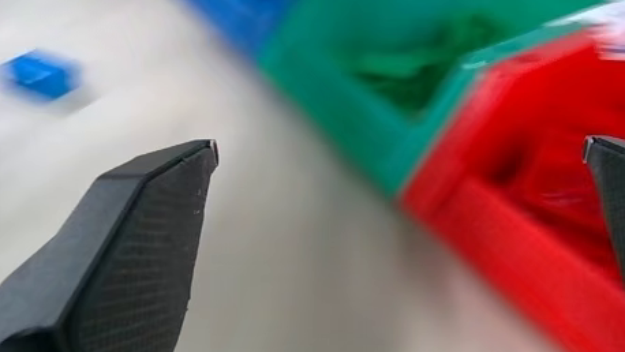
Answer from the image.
Before I do anything, I need to know how wide the small blue block at pixel (37, 74) is.
Options: 4.3 centimetres | 2.2 centimetres
Answer: 2.2 centimetres
Out of the red block at pixel (481, 169) and the small blue block at pixel (37, 74), which is closer in?
Options: the red block | the small blue block
Answer: the red block
